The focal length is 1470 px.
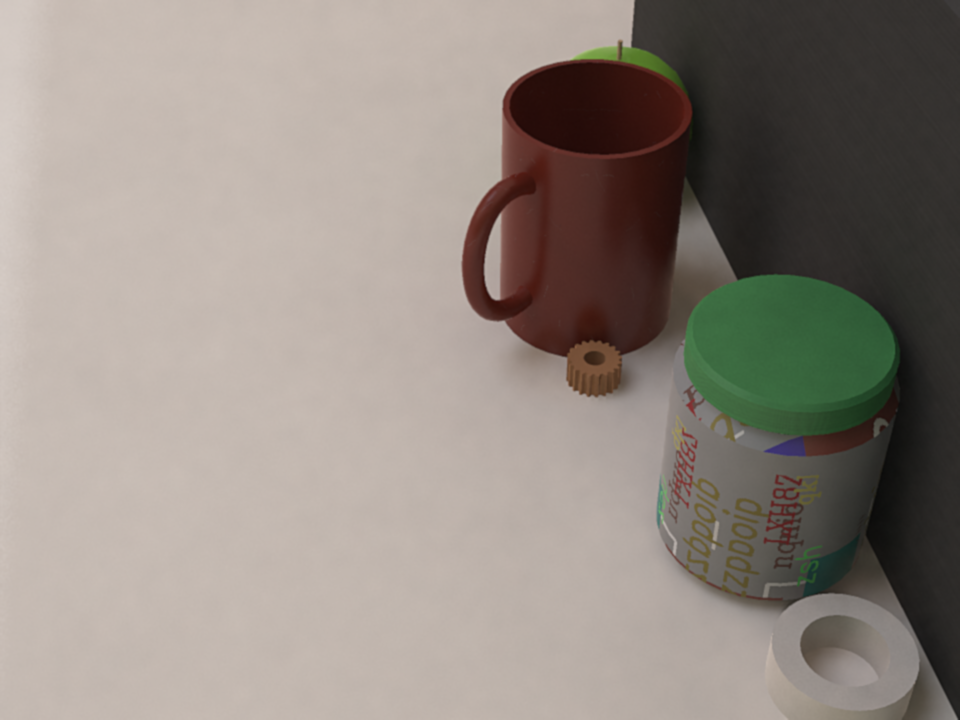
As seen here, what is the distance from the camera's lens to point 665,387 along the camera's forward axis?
66.5cm

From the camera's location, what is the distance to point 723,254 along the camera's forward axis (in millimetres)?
740

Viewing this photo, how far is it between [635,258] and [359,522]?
0.549 ft

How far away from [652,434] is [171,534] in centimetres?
20.9

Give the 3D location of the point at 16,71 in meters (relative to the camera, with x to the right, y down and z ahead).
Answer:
(-0.275, -0.171, 0.875)

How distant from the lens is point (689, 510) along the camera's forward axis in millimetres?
557

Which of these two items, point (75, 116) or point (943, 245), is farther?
point (75, 116)

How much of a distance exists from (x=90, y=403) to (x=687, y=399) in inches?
10.93

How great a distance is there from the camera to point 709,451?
20.87 inches

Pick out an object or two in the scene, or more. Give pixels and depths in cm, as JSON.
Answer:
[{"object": "jar", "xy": [776, 435], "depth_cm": 51.4}]

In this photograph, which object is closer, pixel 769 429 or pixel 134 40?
pixel 769 429

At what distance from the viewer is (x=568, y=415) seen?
65.1 cm

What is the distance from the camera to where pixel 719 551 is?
0.56m

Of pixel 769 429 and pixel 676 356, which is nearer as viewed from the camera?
pixel 769 429

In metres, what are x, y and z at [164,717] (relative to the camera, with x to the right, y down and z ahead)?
(-0.114, 0.129, 0.531)

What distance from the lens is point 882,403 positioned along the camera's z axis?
520 mm

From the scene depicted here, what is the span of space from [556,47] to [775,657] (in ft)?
1.57

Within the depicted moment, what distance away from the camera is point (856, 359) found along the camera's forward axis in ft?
1.71
